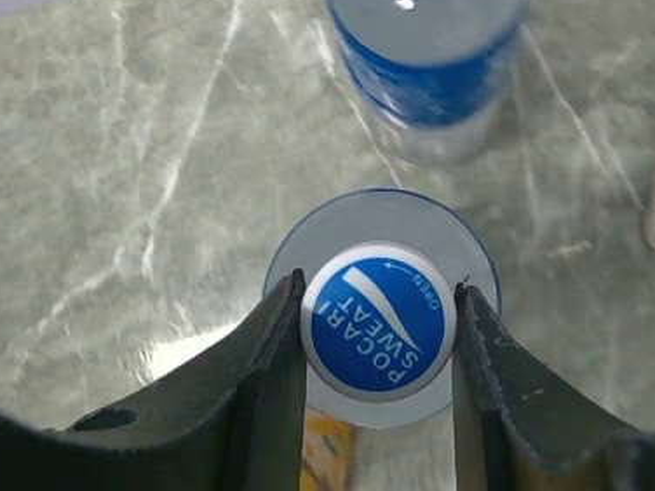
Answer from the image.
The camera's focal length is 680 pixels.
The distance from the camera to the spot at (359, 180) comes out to 35.8 centimeters.
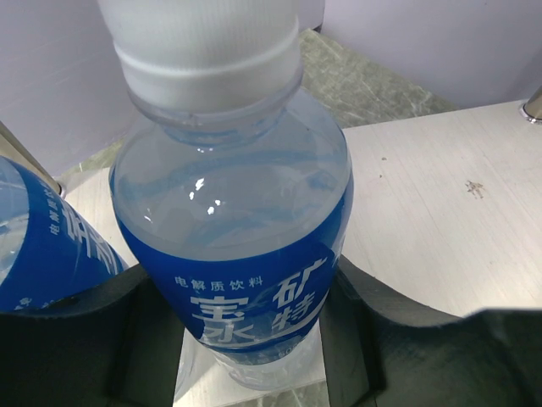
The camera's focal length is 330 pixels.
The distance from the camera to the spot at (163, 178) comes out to 6.9 centimeters.
